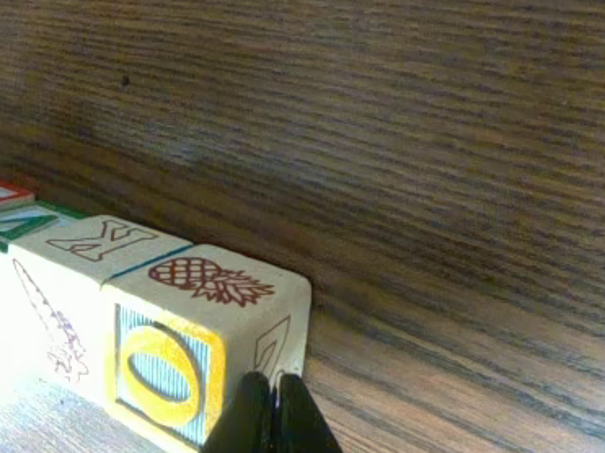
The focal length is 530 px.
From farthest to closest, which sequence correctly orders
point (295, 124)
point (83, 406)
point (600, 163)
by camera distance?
point (83, 406), point (295, 124), point (600, 163)

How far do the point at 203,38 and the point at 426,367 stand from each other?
8.3cm

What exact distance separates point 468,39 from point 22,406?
0.613ft

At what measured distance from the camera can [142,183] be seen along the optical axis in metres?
0.13

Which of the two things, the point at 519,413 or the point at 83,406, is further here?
the point at 83,406

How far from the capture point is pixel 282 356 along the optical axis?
0.11 metres

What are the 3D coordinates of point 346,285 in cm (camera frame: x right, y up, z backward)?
(0.9, -1.2, -11.0)

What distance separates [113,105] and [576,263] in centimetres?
10.8

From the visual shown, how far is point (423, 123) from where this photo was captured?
0.312 feet

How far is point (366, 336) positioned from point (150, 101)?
0.240 ft

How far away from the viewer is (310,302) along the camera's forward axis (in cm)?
11.5

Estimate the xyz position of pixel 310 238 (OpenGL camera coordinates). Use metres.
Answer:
(0.002, -0.002, -0.112)

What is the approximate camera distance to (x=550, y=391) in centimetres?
9.6

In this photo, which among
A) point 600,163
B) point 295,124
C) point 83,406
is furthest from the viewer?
point 83,406

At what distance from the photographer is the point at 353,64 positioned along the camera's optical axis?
9.9 centimetres

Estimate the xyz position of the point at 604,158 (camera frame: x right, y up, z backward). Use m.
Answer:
(0.046, 0.011, -0.084)

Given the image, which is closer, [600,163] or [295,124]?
[600,163]

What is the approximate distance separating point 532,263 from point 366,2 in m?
0.05

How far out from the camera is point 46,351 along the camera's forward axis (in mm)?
114

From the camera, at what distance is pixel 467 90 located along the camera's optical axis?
90 millimetres

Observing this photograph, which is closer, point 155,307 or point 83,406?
point 155,307

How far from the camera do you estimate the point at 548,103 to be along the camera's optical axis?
8.5 cm

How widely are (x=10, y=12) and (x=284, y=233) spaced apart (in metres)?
0.10
